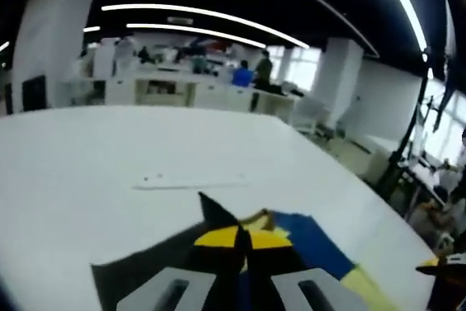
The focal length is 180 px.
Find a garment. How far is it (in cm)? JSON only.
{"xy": [242, 76], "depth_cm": 240.7}
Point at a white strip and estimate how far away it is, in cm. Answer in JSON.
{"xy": [129, 25], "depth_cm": 385.4}
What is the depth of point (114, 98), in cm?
160.1
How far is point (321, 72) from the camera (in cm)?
393.0
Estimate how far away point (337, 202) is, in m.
0.418
